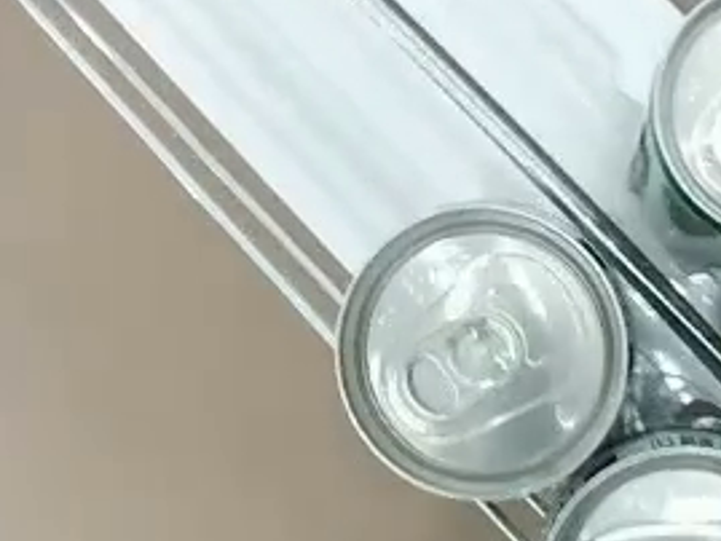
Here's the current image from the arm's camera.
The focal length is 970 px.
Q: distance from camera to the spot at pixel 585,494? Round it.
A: 17 centimeters.
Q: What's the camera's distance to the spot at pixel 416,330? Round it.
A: 17 centimeters.
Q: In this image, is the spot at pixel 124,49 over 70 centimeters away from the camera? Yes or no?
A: No.
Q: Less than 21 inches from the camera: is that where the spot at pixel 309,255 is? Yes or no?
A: Yes.
